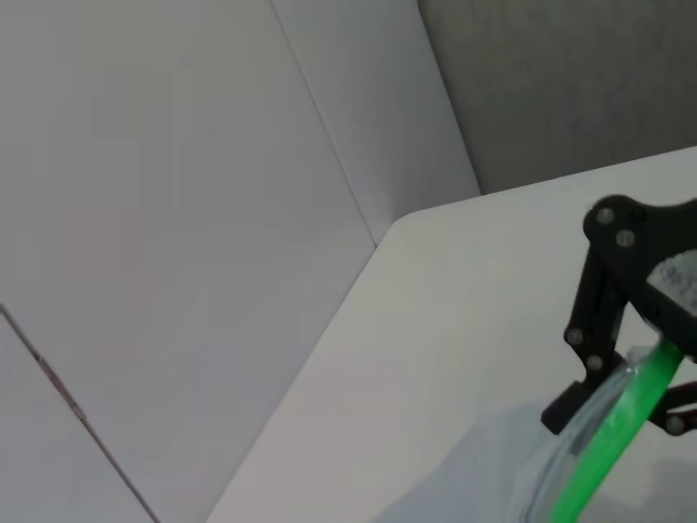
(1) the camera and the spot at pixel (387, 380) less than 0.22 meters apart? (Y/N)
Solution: N
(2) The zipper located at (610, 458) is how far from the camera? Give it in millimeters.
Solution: 184 millimeters
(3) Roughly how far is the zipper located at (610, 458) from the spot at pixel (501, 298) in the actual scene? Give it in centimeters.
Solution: 35.4 centimeters
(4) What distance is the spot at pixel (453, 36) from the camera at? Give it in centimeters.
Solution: 97.3 centimeters
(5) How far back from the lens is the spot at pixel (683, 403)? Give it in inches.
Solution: 7.5 inches
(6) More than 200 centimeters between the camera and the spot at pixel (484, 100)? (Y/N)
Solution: N
